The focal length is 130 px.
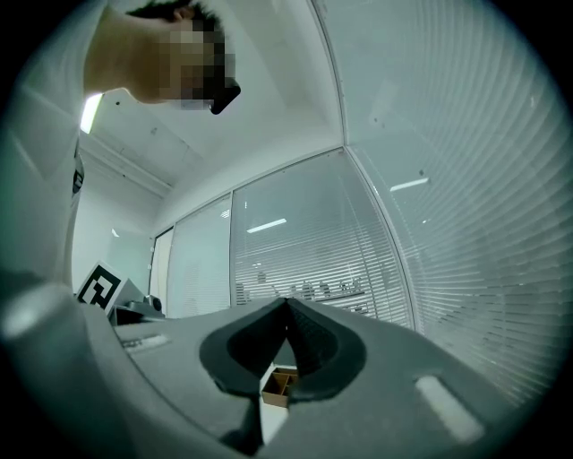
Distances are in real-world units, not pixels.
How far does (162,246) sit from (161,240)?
5.82 inches

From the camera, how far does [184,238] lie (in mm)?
1503

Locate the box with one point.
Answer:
(279,383)

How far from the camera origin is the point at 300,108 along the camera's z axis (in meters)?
1.56

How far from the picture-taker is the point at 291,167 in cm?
121.0

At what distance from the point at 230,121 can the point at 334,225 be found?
212.9 centimetres

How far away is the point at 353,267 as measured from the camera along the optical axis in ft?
2.49

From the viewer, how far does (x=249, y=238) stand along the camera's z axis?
111.0cm

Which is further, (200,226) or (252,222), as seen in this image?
(200,226)

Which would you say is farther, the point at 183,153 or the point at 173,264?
the point at 183,153

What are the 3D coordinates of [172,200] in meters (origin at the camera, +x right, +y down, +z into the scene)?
(-2.094, -0.521, 2.027)

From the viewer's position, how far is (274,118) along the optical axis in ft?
5.42

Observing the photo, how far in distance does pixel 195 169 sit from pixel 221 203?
129.5 cm

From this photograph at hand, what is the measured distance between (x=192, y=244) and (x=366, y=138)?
6.251 ft

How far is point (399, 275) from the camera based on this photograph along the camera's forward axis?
2.075 feet

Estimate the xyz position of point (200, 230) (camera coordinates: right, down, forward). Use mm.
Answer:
(-1003, 25, 1419)

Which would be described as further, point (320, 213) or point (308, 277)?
point (320, 213)

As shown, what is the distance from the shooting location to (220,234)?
4.145 ft
